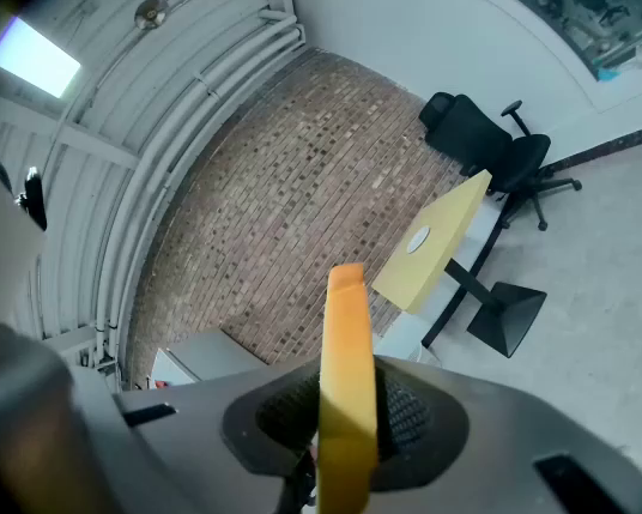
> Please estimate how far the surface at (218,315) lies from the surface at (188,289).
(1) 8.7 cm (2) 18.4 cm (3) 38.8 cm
(3)
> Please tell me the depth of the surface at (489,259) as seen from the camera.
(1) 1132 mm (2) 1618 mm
(1)
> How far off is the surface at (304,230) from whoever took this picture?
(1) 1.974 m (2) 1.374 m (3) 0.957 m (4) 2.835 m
(2)
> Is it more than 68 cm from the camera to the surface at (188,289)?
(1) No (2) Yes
(2)
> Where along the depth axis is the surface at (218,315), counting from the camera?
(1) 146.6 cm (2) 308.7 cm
(1)
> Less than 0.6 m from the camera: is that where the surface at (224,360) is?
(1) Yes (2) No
(2)
